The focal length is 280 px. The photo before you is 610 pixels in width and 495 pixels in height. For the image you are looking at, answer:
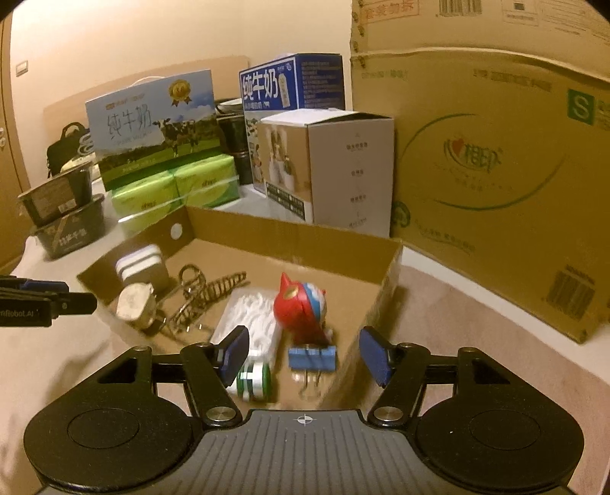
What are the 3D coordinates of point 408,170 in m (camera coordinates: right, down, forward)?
(0.132, -0.120, 0.335)

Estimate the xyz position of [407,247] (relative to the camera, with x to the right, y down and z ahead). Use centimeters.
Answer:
(14.7, -2.4, 39.1)

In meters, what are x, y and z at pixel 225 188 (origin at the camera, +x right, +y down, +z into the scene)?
(-0.165, -0.155, 0.558)

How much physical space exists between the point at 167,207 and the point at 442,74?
1.652 ft

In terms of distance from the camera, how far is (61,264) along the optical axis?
43.0 cm

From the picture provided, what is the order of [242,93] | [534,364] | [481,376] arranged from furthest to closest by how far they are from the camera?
1. [242,93]
2. [534,364]
3. [481,376]

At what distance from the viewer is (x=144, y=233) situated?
14.13 inches

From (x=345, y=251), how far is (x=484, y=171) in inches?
7.14

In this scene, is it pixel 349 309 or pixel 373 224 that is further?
pixel 373 224

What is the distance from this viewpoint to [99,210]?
19.65 inches

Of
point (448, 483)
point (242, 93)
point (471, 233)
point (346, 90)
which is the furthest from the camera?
point (242, 93)

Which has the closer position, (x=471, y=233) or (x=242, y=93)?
(x=471, y=233)

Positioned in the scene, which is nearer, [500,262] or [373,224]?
[500,262]

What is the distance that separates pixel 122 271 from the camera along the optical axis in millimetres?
287

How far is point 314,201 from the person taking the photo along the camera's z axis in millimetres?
310

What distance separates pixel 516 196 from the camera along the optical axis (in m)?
0.227

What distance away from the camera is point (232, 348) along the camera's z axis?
0.339ft

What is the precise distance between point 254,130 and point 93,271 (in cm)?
40.1

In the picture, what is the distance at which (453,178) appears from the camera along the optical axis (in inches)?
11.22

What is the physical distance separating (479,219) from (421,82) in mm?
171

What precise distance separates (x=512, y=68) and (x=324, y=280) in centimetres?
31.9

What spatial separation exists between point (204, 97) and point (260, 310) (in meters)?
0.478

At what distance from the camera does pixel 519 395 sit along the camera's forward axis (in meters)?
0.053
